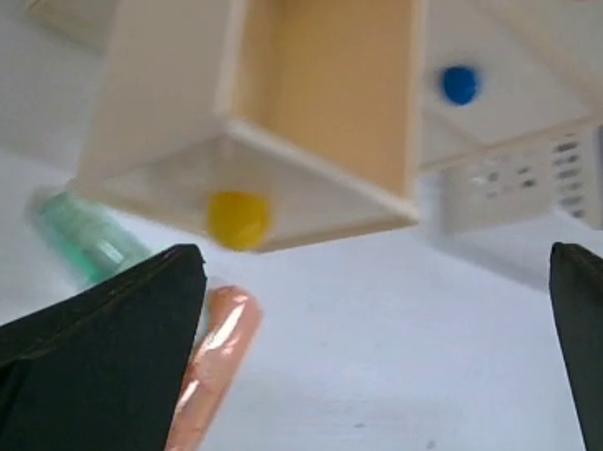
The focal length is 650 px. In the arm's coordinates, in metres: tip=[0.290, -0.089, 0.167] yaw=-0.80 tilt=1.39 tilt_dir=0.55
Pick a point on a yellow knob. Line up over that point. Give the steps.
Yellow knob: pixel (236, 214)
Where the gripper would land: (49, 336)
Offset right in the picture ≈ -0.004 m
Offset up in the picture ≈ 0.020 m
Picture right, in the arm's axes = (cos(yaw), sin(yaw)) = (cos(-0.80), sin(-0.80)) = (0.697, -0.717)
Picture up, in the arm's axes = (-sin(yaw), cos(yaw)) = (0.717, 0.697)
Move = offset right * picture right + offset up * picture up = -0.004 * (0.697, -0.717) + 0.020 * (0.717, 0.697) = (0.012, 0.017) m
Target = tip + move = (0.290, -0.089) + (0.012, 0.017) = (0.302, -0.072) m
Distance to move = sqrt(0.012^2 + 0.017^2) = 0.021 m
Lined up to begin with (within 0.02 m)? 0.021 >= 0.02, so no
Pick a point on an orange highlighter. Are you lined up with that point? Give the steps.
Orange highlighter: pixel (233, 308)
Where the gripper would land: (49, 336)
Offset right in the picture ≈ 0.075 m
Offset up in the picture ≈ 0.021 m
Picture right, in the arm's axes = (cos(yaw), sin(yaw)) = (cos(-0.80), sin(-0.80)) = (0.697, -0.717)
Picture up, in the arm's axes = (-sin(yaw), cos(yaw)) = (0.717, 0.697)
Move = offset right * picture right + offset up * picture up = 0.075 * (0.697, -0.717) + 0.021 * (0.717, 0.697) = (0.067, -0.039) m
Target = tip + move = (0.290, -0.089) + (0.067, -0.039) = (0.357, -0.128) m
Distance to move = sqrt(0.067^2 + (-0.039)^2) = 0.078 m
Lined up (within 0.02 m)? 0.078 >= 0.02, so no
